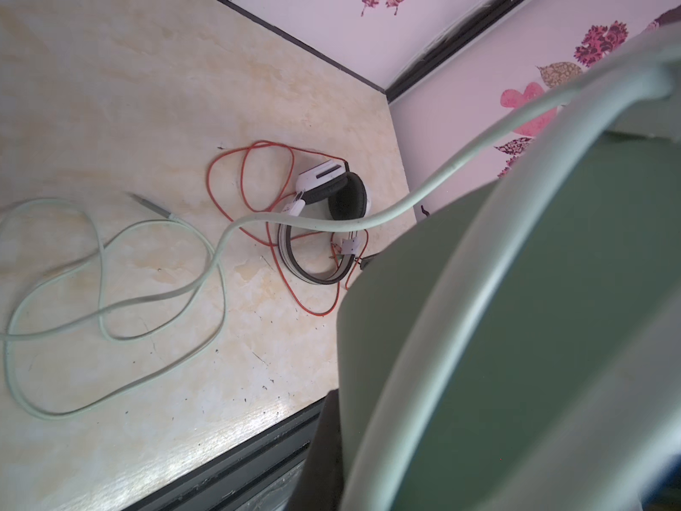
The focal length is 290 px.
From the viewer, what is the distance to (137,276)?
0.356 meters

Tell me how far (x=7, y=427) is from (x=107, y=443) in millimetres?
79

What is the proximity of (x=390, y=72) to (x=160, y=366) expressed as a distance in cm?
91.5

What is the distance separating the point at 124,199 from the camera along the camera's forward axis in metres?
0.362

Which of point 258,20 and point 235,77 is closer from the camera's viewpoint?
point 235,77

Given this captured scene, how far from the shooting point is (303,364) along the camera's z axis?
0.487m

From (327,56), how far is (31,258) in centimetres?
72.9

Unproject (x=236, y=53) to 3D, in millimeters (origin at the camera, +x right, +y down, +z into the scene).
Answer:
(-196, -356, 527)

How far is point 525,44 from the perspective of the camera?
67.5 cm

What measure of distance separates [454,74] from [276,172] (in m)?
0.629

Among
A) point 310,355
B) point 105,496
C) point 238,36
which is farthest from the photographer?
point 238,36

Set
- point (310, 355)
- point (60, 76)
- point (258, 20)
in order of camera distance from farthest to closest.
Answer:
point (258, 20)
point (310, 355)
point (60, 76)

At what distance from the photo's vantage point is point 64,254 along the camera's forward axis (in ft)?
1.037

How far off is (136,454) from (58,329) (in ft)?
0.487

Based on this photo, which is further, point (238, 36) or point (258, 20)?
point (258, 20)

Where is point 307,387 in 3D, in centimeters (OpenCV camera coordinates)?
(-5.4, 20.2, 48.3)

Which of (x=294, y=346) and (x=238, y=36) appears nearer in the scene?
(x=294, y=346)

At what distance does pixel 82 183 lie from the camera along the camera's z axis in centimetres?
33.8

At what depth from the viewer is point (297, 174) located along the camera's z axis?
0.568 metres

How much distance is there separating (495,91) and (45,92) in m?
0.884

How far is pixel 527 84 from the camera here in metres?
0.680

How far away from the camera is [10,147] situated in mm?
303

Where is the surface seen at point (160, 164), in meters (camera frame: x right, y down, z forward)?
(-0.250, -0.120, 0.399)
